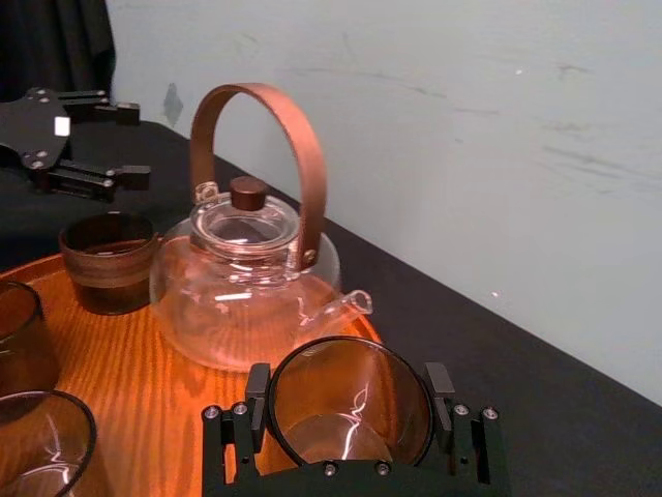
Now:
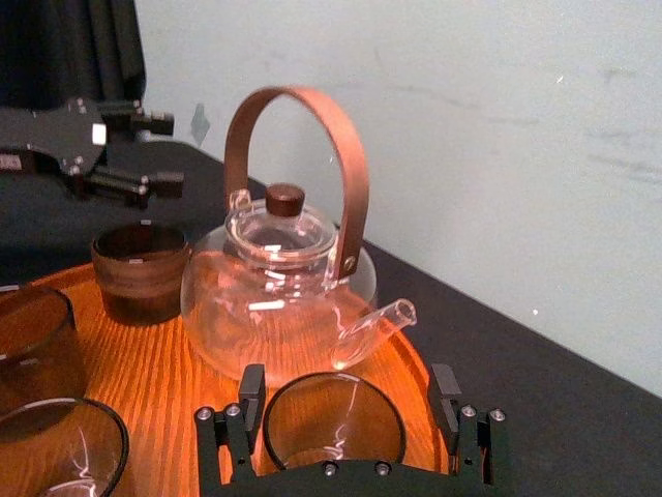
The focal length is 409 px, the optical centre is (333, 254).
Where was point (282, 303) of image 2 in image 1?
[248, 294]
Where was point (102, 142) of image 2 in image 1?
[66, 134]
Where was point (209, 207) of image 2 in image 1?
[179, 191]
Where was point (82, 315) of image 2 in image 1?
[53, 305]
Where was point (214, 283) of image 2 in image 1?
[182, 275]
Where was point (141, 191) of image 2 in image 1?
[107, 183]
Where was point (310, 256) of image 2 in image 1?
[273, 248]
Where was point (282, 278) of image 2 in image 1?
[247, 269]
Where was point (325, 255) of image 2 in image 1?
[286, 247]
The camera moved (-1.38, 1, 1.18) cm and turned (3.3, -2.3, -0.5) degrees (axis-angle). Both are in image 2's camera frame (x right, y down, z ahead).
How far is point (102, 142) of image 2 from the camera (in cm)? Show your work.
In image 1: (66, 134)
Lens distortion: small
With the camera's turn undone = (66, 134) rotated by (-3.3, 2.3, 0.5) degrees = (93, 160)
Parallax in y = 160 − 142 = 18 px
Pixels from centre = 160 − 254 = -94 px
Depth = (focal length × move down − pixels from centre × move ahead) ÷ parallax = (409 × 1 − (-94) × 1.18) ÷ 18 = (409 − (-110.92)) ÷ 18 = 519.92 ÷ 18 = 28.9 cm
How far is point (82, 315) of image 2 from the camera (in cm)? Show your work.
In image 1: (53, 305)
Lens distortion: small
With the camera's turn undone = (53, 305) rotated by (-3.3, 2.3, 0.5) degrees = (74, 325)
Parallax in y = 325 − 315 = 10 px
Pixels from centre = 325 − 254 = 71 px
Depth = (focal length × move down − pixels from centre × move ahead) ÷ parallax = (409 × 1 − 71 × 1.18) ÷ 10 = (409 − 83.78) ÷ 10 = 325.22 ÷ 10 = 32.5 cm
